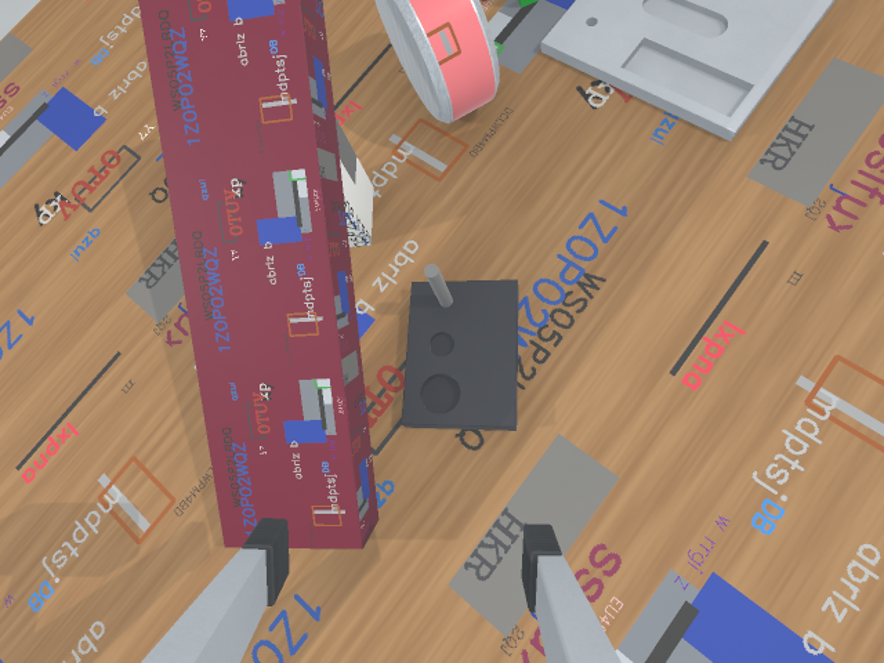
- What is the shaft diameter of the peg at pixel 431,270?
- 7mm
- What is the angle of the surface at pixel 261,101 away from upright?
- 63°
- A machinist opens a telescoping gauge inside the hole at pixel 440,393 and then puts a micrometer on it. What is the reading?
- 20mm
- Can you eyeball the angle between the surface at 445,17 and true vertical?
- 50°
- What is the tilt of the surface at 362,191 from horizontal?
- 90°
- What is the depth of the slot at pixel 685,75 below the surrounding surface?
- 6mm
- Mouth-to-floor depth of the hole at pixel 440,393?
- 6mm
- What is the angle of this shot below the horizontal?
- 70°
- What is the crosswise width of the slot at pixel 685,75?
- 23mm
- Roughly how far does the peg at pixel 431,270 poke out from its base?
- 39mm
